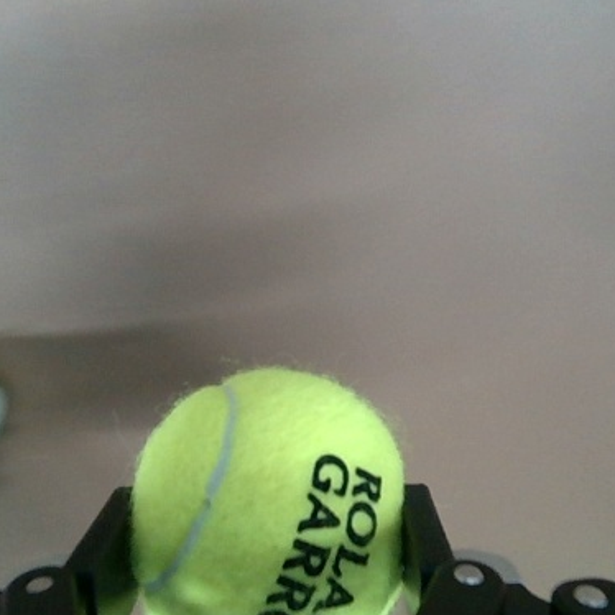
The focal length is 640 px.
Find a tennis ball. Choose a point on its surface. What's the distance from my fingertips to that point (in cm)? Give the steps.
Where the fingertips would meet: at (271, 510), depth ≈ 16.4 cm
Tennis ball: at (270, 474), depth ≈ 12.3 cm
Forward = object depth − fingertip depth = 12.3 − 16.4 = -4.1 cm
Right of the fingertips ≈ 0.3 cm
Down from the fingertips ≈ -2.2 cm
Straight-line distance = √(forward² + right² + down²) = √((-4.1)² + 0.3² + (-2.2)²) = 4.7 cm
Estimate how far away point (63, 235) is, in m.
0.38
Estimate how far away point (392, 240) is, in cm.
36.8
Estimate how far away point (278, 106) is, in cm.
33.6
